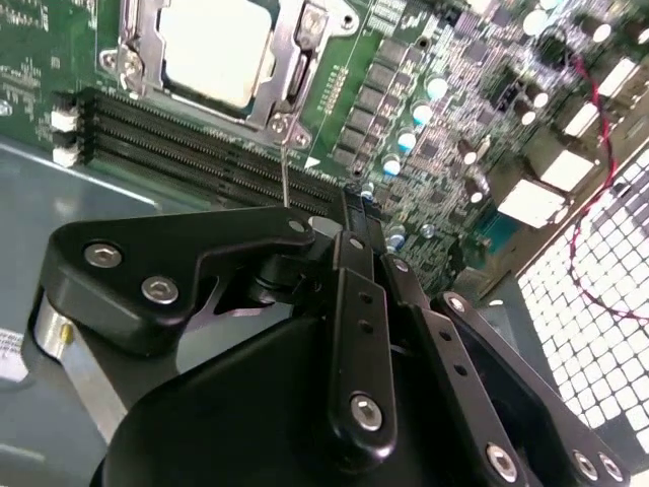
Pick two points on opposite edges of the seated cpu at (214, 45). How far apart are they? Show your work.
Real span: about 4.3 cm
Edges: (160, 30), (259, 59)
Span in pixels = sqrt((259 - 160)^2 + (59 - 30)^2) = 103 px
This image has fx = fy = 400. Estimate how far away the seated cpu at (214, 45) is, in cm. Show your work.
Depth = focal length * real span / span in pixels = 400 * 4.3 / 103 = 16.7 cm
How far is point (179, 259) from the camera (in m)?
0.080
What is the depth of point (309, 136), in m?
0.194
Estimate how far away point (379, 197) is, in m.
0.209
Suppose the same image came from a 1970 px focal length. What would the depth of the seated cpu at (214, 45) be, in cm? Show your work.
Depth = focal length * real span / span in pixels = 1970 * 4.3 / 103 = 82.2 cm
